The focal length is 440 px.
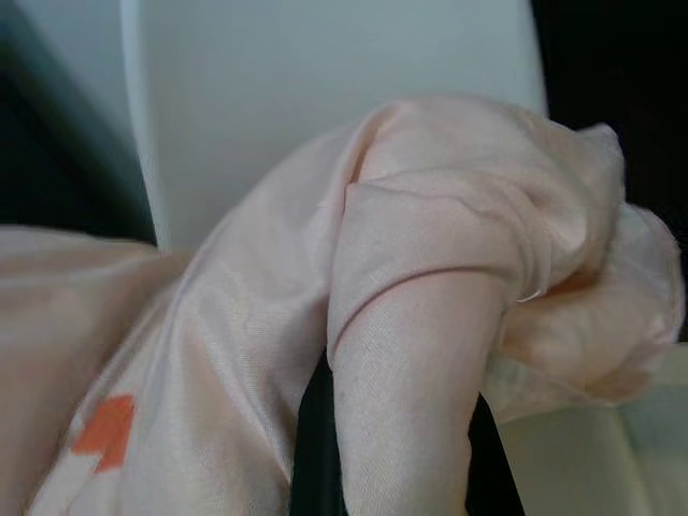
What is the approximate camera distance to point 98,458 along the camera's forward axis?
113 millimetres

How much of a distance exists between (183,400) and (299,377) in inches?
0.95

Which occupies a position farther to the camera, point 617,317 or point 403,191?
point 617,317

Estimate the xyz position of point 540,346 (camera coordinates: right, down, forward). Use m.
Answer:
(0.055, 0.026, 0.121)

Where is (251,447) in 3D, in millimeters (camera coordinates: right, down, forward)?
(-18, 39, 86)

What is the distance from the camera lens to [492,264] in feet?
0.24

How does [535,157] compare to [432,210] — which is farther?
[535,157]

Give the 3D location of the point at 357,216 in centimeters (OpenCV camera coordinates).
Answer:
(0.3, -0.7, 8.7)

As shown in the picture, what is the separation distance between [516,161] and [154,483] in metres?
0.10

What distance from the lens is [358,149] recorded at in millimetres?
117

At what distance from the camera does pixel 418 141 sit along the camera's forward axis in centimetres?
11.1

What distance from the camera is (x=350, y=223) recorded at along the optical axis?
0.09 meters

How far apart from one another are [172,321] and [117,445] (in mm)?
38

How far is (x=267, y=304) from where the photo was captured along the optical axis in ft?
0.31

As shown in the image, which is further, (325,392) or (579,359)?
(579,359)

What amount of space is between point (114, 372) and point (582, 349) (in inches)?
5.53

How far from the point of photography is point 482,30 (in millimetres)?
340

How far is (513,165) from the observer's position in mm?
103

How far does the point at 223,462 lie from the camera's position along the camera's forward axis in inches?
3.26

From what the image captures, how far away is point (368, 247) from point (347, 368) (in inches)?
0.83

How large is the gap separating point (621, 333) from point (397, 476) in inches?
4.03
